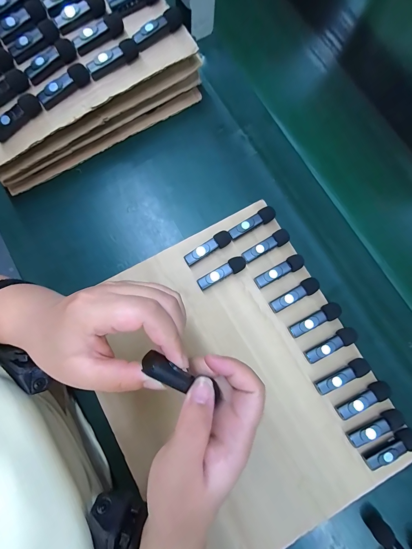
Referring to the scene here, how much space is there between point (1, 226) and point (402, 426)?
0.55 m

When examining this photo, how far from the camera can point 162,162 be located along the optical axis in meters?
0.36

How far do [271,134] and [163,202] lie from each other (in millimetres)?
181

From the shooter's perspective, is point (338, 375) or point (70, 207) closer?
point (338, 375)

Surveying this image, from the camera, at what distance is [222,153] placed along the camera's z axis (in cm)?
36.3

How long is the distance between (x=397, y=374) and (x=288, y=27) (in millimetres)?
758

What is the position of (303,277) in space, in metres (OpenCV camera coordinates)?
(0.120, 0.004, 0.319)

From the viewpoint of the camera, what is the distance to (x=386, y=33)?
1.800 ft

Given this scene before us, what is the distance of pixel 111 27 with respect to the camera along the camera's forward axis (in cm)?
31.0

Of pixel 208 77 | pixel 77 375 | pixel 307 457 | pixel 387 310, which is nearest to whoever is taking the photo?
pixel 77 375

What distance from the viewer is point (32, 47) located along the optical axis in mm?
309

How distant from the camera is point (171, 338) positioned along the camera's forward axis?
159 mm

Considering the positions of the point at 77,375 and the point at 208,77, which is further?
the point at 208,77

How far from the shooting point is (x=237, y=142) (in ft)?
1.20

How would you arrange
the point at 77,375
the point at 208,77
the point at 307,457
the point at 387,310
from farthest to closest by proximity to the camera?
the point at 208,77, the point at 387,310, the point at 307,457, the point at 77,375

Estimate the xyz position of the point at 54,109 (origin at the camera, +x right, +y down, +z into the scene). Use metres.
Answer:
(-0.180, -0.196, 0.308)

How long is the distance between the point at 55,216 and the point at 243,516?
431mm

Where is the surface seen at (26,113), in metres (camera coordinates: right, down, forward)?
(-0.207, -0.186, 0.299)

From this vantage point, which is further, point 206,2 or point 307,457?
point 206,2

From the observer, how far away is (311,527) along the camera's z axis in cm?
27.6

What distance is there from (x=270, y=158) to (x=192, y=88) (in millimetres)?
148

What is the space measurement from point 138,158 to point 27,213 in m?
0.17

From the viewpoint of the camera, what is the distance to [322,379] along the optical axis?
30.1 cm
